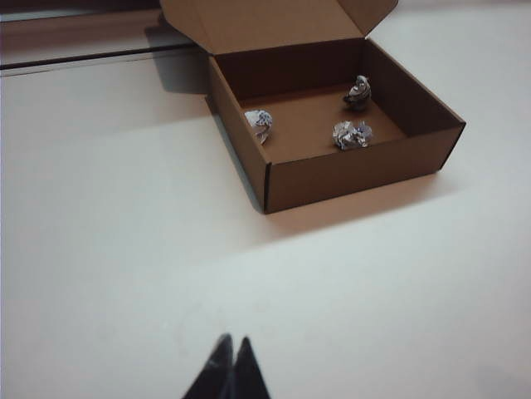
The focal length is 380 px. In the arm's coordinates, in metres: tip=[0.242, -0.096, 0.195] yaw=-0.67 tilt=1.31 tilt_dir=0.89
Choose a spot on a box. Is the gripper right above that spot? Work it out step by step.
Box: at (348, 178)
Spot straight below the gripper: below the image
Offset right in the image ≈ 0.083 m
Offset up in the image ≈ 0.229 m
Image right, in the arm's axes = (cos(yaw), sin(yaw)) = (cos(-0.67), sin(-0.67)) = (0.784, -0.621)
Image up, in the arm's axes = (-sin(yaw), cos(yaw)) = (0.621, 0.784)
Move = offset right × image right + offset up × image up = 0.083 × (0.784, -0.621) + 0.229 × (0.621, 0.784) = (0.207, 0.128) m
New position = tip + move = (0.242, -0.096) + (0.207, 0.128) = (0.449, 0.032) m
Distance to move = √(0.207² + 0.128²) = 0.243 m
Lined up (within 0.02 m)? 0.243 ≥ 0.02, so no
